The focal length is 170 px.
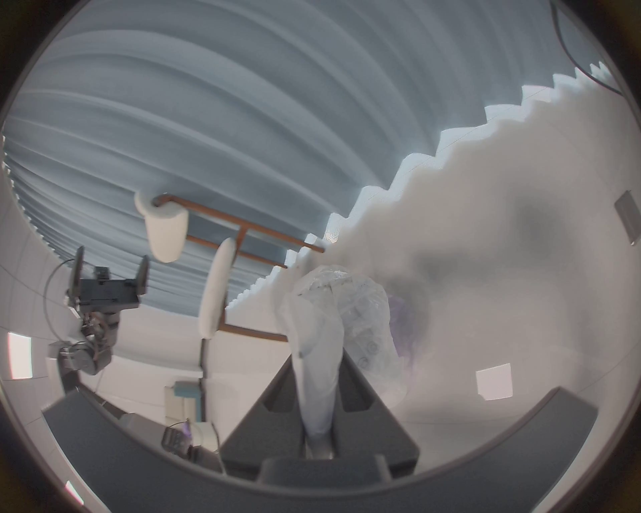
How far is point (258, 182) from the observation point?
595mm

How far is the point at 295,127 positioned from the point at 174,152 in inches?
16.11

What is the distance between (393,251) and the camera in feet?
1.74

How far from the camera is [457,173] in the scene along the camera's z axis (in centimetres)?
40.1

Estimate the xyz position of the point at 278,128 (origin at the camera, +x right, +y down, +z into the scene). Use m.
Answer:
(-0.124, -0.387, 0.442)

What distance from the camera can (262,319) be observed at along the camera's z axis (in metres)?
1.18

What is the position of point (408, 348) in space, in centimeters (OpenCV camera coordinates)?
(23.7, 24.5, 40.1)

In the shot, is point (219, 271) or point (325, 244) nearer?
point (219, 271)

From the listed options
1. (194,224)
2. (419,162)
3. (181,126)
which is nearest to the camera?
(181,126)

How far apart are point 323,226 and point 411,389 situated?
68.9 centimetres

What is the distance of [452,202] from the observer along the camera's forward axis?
404 millimetres

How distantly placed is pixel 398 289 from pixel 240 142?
0.63 m

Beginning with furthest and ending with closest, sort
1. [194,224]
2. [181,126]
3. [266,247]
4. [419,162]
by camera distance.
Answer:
[266,247], [194,224], [419,162], [181,126]

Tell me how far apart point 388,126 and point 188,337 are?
13.293 feet

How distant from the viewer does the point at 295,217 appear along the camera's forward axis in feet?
2.33

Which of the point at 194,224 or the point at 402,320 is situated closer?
the point at 402,320

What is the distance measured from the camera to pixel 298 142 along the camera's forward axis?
1.599 feet

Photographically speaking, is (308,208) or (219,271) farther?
(308,208)

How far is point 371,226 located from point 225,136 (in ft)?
1.87

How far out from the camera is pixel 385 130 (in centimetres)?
45.2

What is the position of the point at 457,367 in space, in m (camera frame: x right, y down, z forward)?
(0.316, 0.254, 0.287)

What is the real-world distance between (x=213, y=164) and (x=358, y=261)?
628mm

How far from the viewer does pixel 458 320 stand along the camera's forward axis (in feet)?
1.07
